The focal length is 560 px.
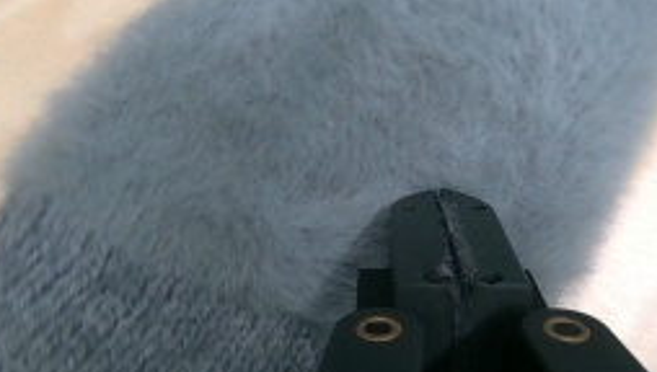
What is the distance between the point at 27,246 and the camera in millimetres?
103

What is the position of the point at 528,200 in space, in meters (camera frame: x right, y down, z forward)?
(0.040, 0.003, 0.109)

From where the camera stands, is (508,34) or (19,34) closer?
(508,34)

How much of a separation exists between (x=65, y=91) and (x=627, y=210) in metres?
0.133

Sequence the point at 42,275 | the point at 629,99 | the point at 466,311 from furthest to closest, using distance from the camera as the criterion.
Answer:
the point at 629,99 → the point at 42,275 → the point at 466,311

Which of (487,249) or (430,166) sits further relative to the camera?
(430,166)

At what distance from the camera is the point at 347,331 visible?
0.071 metres

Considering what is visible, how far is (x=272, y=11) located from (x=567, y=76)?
0.232ft

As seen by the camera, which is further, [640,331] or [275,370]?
[640,331]

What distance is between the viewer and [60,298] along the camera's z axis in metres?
0.099

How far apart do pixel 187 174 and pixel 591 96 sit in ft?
0.312

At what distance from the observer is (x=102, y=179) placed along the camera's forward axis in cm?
10.7

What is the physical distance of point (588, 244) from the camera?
0.404 ft

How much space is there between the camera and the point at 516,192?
10.8 centimetres

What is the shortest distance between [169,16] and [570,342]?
0.116 metres

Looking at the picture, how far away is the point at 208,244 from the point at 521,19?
0.265 ft

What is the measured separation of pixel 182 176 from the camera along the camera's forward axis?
105mm

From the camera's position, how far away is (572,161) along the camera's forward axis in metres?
0.128

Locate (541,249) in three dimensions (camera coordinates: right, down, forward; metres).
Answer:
(0.045, 0.013, 0.114)

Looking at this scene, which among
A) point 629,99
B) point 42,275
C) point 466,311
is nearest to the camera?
point 466,311

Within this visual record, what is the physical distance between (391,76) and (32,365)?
0.081 metres

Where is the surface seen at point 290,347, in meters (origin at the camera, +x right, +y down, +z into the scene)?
(-0.006, 0.028, 0.096)

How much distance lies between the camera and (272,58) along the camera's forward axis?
0.375 feet
